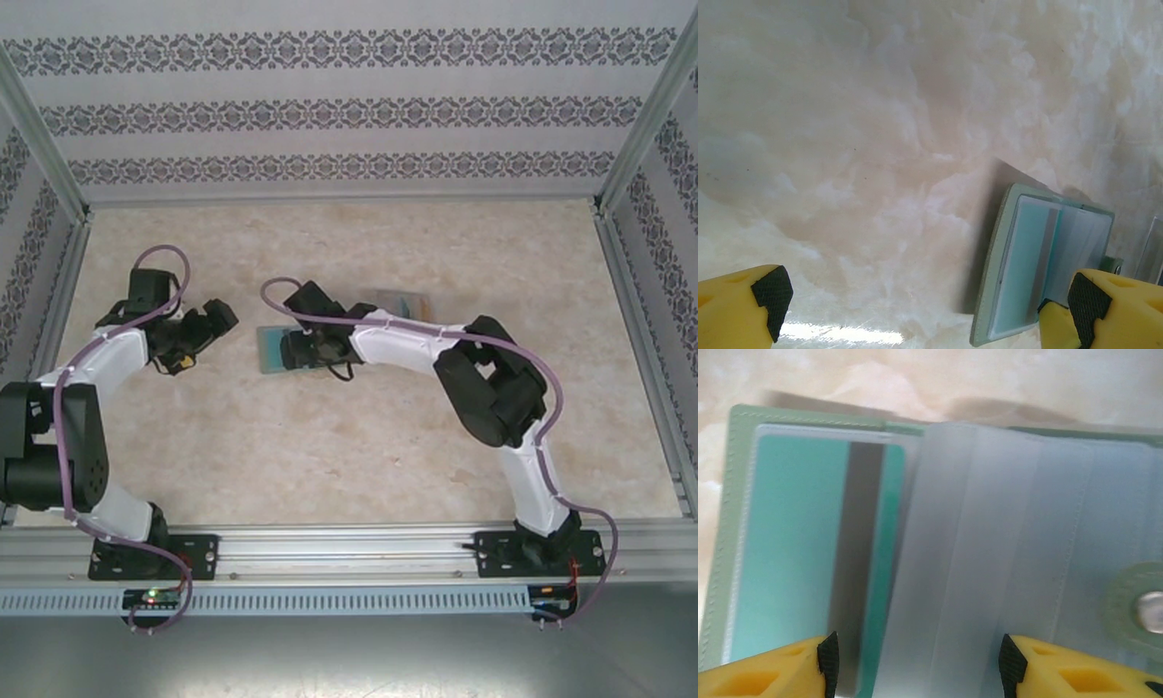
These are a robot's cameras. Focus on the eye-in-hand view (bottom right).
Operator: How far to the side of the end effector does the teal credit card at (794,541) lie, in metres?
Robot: Probably 0.044 metres left.
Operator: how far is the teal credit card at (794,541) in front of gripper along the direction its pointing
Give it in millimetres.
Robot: It's 28 millimetres.
